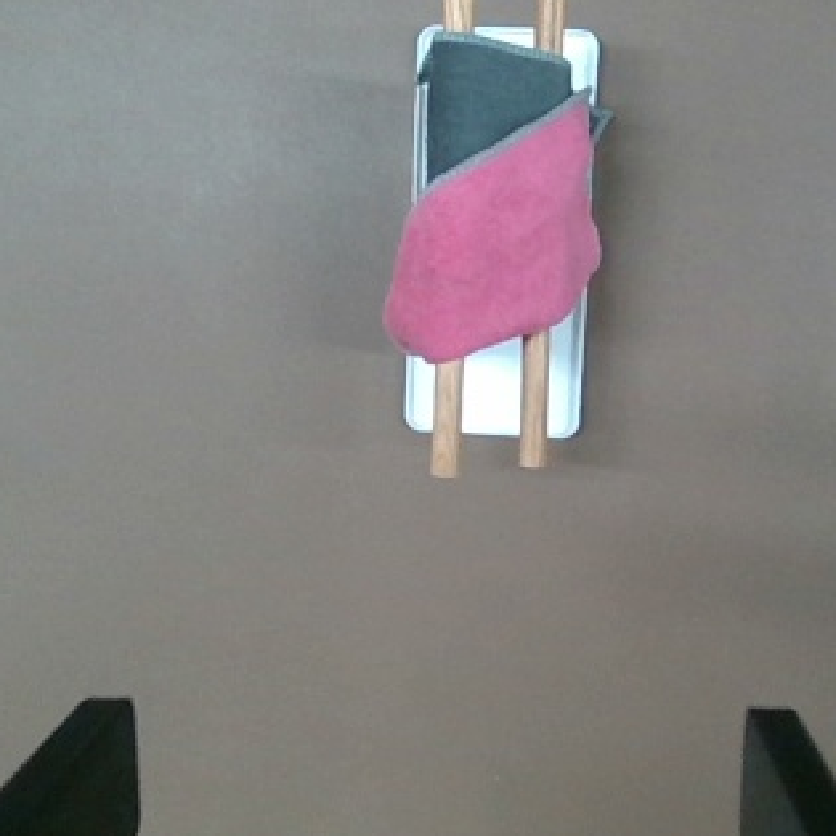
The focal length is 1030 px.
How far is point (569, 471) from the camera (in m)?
0.64
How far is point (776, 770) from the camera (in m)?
0.13
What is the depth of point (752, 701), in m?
0.65
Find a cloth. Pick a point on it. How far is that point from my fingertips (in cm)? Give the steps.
Where the fingertips would meet: at (442, 766), depth ≈ 16.4 cm
Cloth: at (494, 261), depth ≈ 49.7 cm
Forward = object depth - fingertip depth = 49.7 - 16.4 = 33.3 cm
Right of the fingertips ≈ 0.4 cm
Down from the fingertips ≈ -11.8 cm
Distance = sqrt(forward^2 + right^2 + down^2) = sqrt(33.3^2 + 0.4^2 + (-11.8)^2) = 35.3 cm
